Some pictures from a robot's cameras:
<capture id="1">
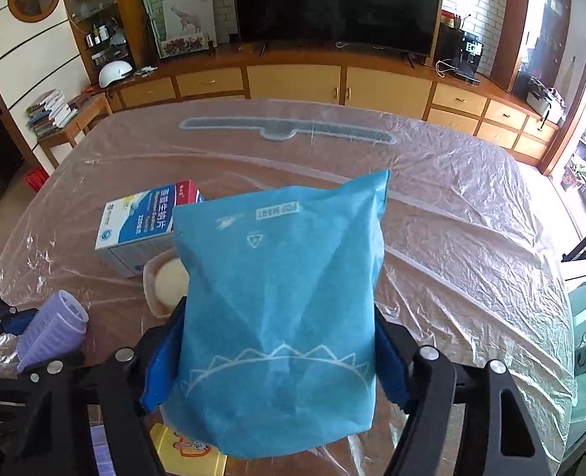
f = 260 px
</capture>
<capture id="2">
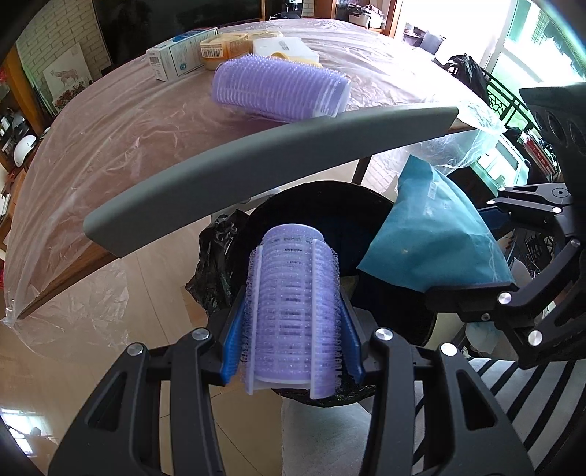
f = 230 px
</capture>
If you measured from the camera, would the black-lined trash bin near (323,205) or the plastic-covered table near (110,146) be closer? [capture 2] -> the plastic-covered table
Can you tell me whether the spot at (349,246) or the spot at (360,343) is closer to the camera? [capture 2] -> the spot at (360,343)
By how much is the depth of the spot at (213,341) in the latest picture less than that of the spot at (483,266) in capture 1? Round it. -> 11 centimetres
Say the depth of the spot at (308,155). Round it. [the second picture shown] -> about 12 centimetres
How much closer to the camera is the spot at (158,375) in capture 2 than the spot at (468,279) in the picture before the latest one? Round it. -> 12 centimetres
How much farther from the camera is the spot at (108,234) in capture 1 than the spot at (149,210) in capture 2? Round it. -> 6 centimetres
